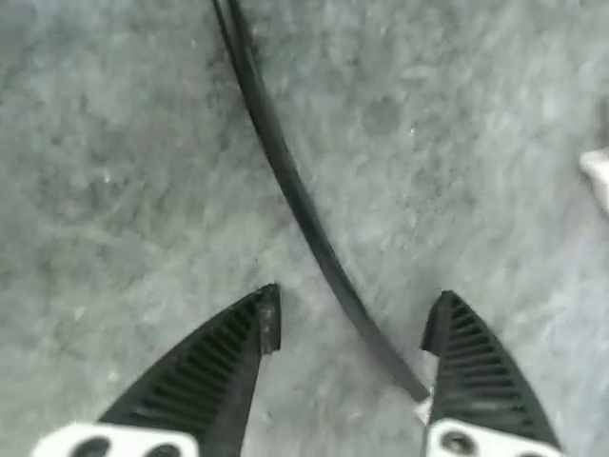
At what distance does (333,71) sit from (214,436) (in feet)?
0.304

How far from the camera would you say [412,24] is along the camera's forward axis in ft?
0.385

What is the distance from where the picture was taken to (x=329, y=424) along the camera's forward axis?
0.154 metres

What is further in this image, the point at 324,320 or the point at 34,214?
the point at 324,320

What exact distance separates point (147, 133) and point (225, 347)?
0.059 meters

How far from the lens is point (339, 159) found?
0.125m

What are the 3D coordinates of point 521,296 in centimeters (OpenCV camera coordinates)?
(7.6, 2.5, 14.8)

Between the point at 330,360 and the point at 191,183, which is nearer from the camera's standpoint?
the point at 191,183

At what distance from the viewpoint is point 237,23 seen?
0.108 m

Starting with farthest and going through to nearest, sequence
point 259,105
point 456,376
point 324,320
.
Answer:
point 324,320 > point 259,105 > point 456,376

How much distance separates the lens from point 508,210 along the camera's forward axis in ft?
0.452

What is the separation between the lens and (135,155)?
0.115 m

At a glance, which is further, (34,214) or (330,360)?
(330,360)

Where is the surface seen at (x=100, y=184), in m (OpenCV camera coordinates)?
(-0.054, -0.011, 0.116)

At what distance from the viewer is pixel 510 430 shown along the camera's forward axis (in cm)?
7.7

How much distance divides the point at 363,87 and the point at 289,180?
0.109 feet

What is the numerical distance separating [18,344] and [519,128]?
0.161m

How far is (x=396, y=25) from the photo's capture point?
11.7 centimetres

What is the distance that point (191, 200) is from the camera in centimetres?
12.2

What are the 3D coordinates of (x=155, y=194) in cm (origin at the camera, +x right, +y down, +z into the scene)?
(-4.0, -0.8, 11.9)

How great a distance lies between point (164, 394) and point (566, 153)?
132mm

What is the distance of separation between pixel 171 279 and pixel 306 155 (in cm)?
5.4

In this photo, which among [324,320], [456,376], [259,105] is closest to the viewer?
[456,376]
